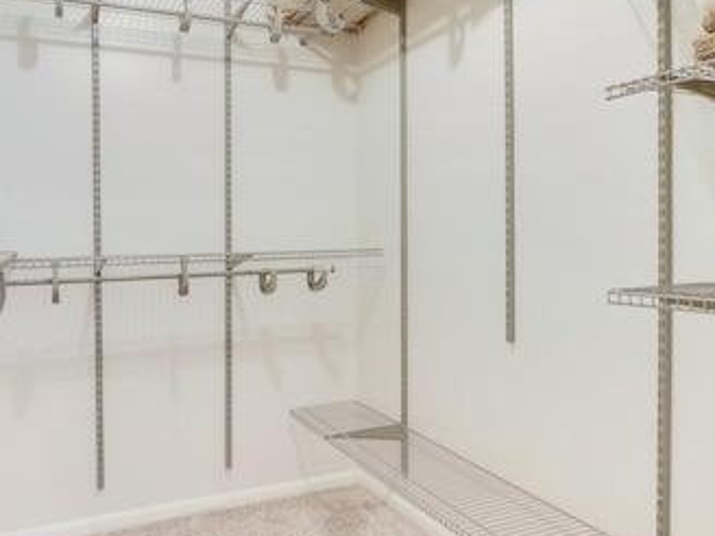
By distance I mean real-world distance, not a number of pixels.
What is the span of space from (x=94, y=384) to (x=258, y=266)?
29.3 inches

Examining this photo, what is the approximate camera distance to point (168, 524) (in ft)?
8.79

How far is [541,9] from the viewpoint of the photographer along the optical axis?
185cm

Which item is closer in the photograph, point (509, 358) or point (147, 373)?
point (509, 358)

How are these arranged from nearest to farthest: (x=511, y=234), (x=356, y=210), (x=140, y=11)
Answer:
(x=511, y=234) < (x=140, y=11) < (x=356, y=210)

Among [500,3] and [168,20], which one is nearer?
[500,3]

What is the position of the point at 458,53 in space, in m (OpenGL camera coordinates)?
(0.35, 0.74, -2.25)

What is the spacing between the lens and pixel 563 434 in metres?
1.87

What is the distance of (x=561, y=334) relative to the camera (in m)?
1.86

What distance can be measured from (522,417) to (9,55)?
212cm

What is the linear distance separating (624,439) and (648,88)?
90 cm

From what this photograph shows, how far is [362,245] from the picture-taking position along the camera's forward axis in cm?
296

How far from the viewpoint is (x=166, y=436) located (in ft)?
8.94

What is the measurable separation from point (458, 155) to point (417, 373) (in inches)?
33.3

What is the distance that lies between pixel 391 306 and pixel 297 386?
566 millimetres

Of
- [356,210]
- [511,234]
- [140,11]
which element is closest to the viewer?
[511,234]

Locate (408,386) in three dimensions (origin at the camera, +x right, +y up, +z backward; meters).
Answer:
(0.20, -0.45, -2.63)

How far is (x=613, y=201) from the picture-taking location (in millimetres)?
1657

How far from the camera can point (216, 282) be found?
109 inches

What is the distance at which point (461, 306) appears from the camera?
2292mm

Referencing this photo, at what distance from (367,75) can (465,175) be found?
2.95ft

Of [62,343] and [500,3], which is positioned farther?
[62,343]

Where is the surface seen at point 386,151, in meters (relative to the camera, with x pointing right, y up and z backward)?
(0.13, 0.48, -2.74)
